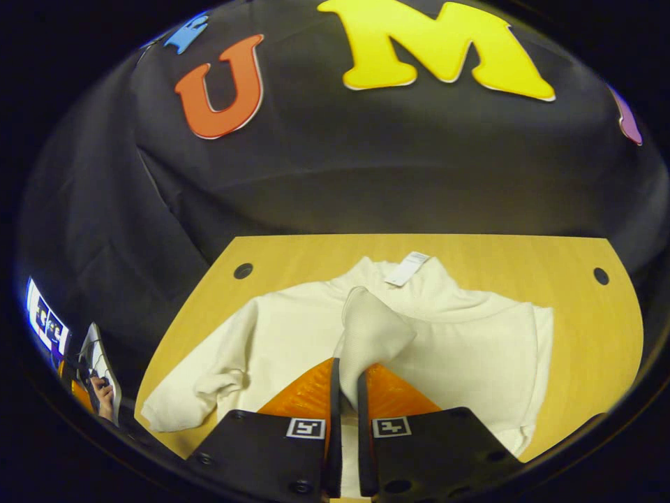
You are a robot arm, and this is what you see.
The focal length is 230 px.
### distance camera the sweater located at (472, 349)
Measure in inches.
9.3 in, roughly.

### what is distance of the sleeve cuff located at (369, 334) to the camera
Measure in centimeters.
The sleeve cuff located at (369, 334) sits about 15.7 cm away.

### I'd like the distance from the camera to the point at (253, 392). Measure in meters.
I'd estimate 0.264 m.

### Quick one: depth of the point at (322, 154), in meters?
The point at (322, 154) sits about 0.401 m away.

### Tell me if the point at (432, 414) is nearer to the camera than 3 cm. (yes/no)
No.

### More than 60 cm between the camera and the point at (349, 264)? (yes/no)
No.

